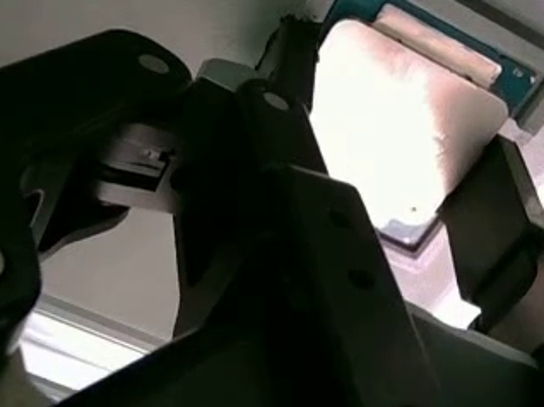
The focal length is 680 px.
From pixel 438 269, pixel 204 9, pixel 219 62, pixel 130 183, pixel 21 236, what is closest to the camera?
pixel 21 236

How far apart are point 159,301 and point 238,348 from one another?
0.133m

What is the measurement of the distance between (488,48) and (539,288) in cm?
5.2

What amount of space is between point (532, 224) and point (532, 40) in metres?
0.040

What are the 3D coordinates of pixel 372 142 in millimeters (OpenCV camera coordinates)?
(22, -13, 147)

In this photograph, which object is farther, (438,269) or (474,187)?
(438,269)

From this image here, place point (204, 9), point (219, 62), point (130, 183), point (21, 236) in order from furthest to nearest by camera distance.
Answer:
point (204, 9) > point (219, 62) > point (130, 183) > point (21, 236)

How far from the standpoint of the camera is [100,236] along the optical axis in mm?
194

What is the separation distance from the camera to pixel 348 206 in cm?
9.4

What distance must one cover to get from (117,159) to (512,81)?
3.27 inches

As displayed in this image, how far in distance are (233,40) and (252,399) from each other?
99 mm

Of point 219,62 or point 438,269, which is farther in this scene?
point 438,269

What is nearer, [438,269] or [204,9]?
[204,9]

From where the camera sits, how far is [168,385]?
70 mm

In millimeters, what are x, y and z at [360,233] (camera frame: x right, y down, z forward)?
(12, 4, 90)

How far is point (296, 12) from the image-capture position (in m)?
0.147

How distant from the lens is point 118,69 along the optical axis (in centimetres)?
10.6

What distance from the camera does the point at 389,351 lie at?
74 mm

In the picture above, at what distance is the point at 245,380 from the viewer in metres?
0.074

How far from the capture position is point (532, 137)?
0.157 meters

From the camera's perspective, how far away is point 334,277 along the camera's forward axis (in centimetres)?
8.0

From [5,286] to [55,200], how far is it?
0.101 ft

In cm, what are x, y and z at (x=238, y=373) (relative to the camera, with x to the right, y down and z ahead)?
(-0.3, 1.8, 7.5)
